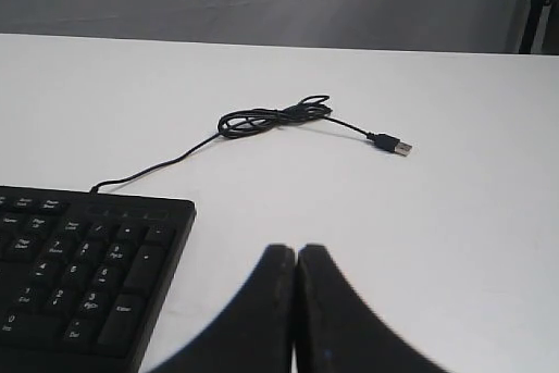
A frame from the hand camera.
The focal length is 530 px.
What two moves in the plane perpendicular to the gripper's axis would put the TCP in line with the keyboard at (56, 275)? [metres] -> The gripper should go 0.140 metres to the left and 0.106 metres down.
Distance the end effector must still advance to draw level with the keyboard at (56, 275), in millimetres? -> The keyboard at (56, 275) is 184 millimetres ahead.
